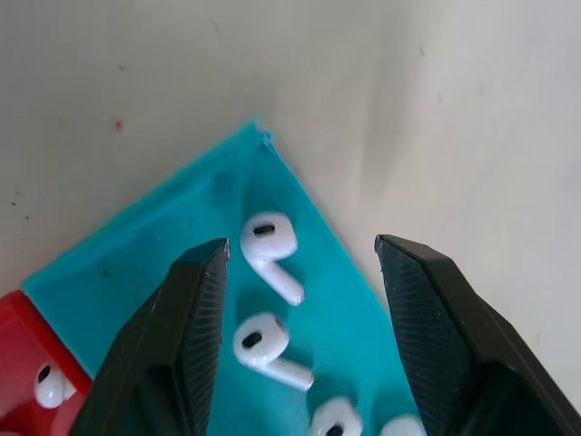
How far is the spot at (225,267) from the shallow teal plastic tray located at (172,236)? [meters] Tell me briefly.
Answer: 0.024 m or so.
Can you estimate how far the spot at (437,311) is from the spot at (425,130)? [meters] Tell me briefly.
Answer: Best guess: 0.082 m.
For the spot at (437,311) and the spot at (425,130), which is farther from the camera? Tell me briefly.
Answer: The spot at (425,130) is further away.
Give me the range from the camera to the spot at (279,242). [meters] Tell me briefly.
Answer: I'd estimate 0.111 m.
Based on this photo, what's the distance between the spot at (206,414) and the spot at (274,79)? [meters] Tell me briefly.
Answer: Best guess: 0.101 m.
